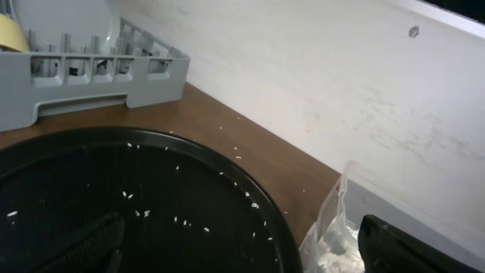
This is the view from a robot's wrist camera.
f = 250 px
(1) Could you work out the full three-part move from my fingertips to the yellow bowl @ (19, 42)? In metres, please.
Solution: 0.302 m left, 0.049 m up, 0.280 m forward
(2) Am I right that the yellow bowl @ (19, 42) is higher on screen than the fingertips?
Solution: yes
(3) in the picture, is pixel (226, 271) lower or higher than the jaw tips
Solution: lower
